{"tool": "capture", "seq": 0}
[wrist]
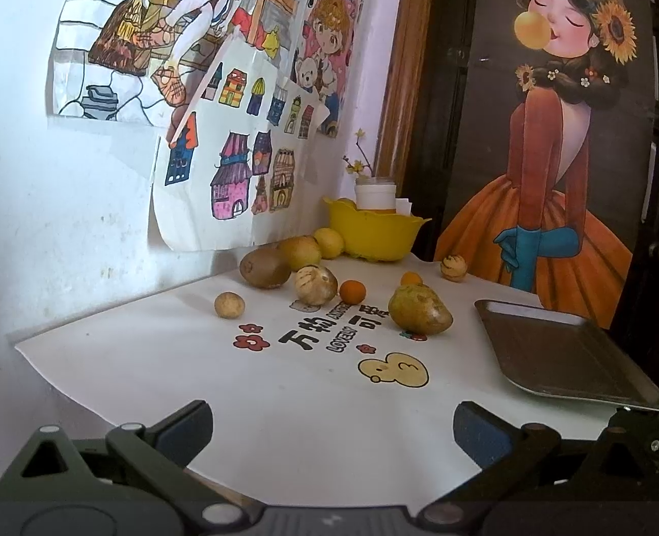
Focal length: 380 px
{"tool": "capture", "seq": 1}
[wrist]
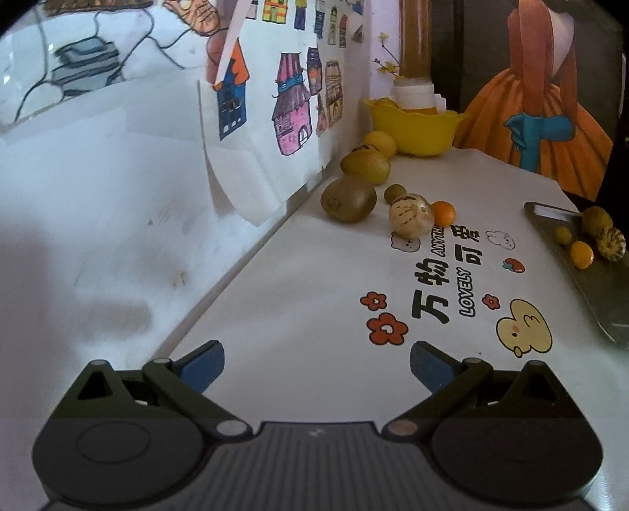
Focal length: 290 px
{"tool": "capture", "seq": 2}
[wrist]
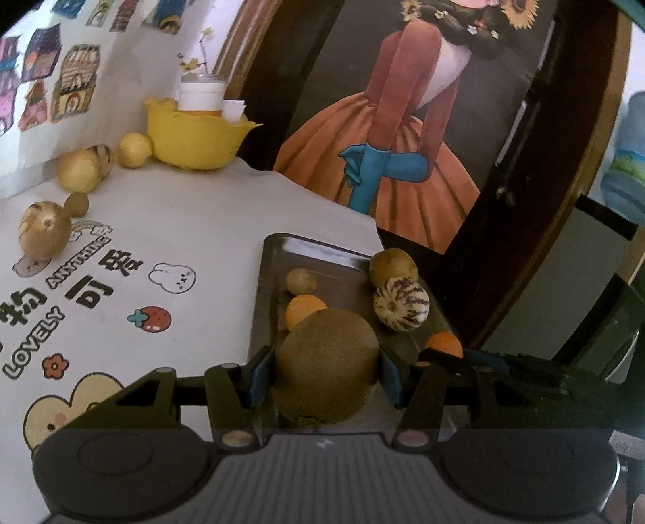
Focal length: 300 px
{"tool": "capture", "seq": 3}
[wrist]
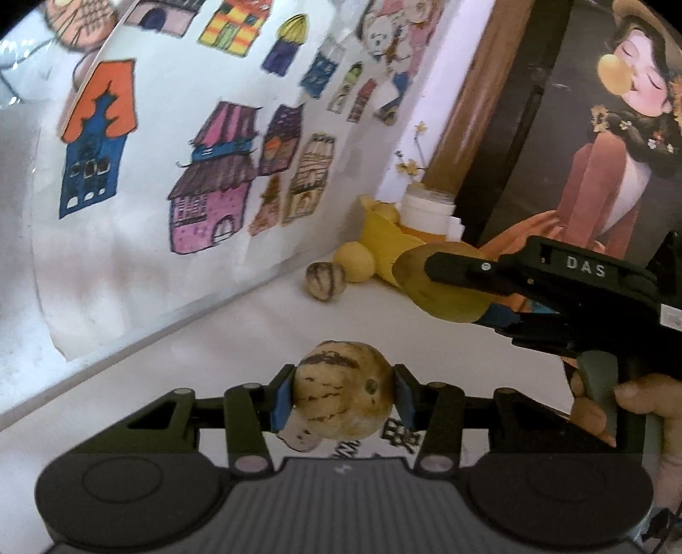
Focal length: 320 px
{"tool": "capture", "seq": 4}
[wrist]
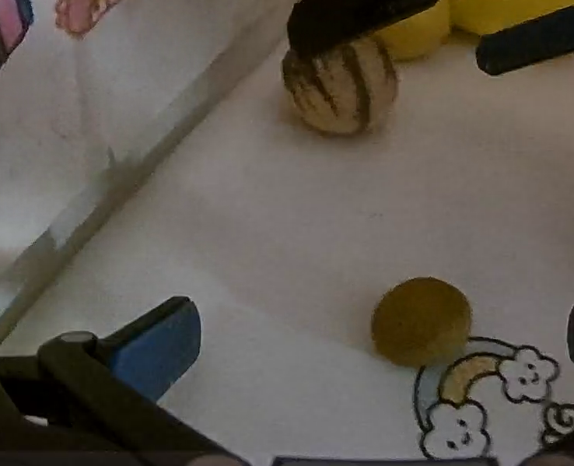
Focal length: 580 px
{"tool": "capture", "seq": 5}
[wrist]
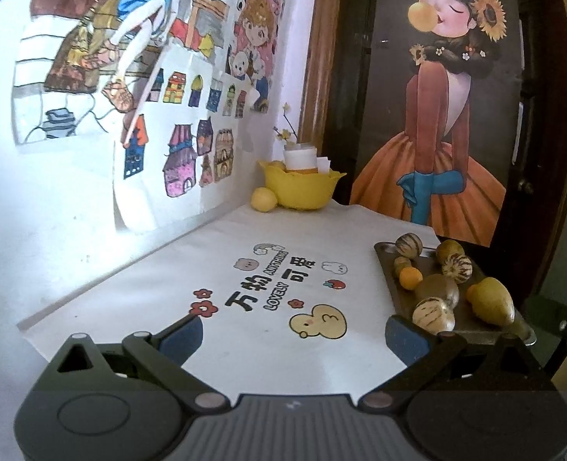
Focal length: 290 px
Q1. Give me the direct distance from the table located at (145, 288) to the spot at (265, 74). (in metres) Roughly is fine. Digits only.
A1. 0.58

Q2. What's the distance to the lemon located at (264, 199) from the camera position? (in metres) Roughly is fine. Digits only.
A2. 0.64

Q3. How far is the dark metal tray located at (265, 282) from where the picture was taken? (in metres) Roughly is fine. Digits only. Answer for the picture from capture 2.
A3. 0.25

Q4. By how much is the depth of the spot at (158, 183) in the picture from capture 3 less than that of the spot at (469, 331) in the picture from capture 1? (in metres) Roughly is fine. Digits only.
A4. 0.04

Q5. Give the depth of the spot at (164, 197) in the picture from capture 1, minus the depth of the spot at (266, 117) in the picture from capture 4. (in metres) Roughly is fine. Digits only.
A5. -0.10

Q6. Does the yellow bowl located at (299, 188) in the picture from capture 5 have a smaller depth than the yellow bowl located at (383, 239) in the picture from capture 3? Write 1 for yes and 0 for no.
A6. 0

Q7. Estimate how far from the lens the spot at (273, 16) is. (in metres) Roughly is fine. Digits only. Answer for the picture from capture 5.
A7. 0.57

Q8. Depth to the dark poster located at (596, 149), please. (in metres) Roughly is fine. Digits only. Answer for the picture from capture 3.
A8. 0.55

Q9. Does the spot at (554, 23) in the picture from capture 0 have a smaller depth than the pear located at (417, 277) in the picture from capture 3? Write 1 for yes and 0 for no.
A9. 0

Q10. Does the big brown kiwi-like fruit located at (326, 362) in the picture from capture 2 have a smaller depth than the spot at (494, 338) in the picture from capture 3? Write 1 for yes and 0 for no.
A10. 1

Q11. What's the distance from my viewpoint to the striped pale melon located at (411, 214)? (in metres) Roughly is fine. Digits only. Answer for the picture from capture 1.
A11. 0.27

